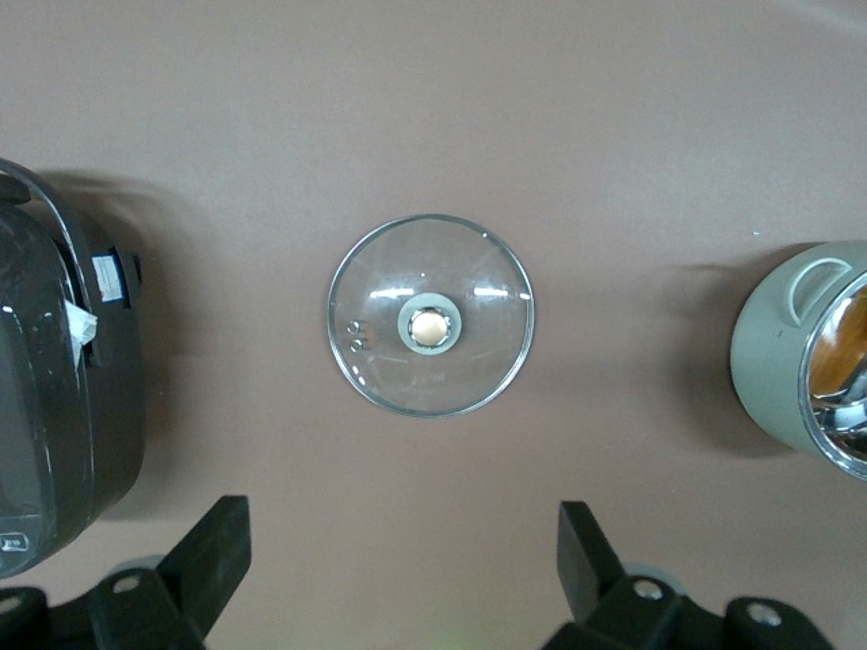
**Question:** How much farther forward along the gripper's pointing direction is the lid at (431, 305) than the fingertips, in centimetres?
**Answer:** 43.0 centimetres

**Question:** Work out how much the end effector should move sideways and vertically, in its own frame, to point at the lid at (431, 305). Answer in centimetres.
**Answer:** right by 0.3 centimetres / up by 5.3 centimetres

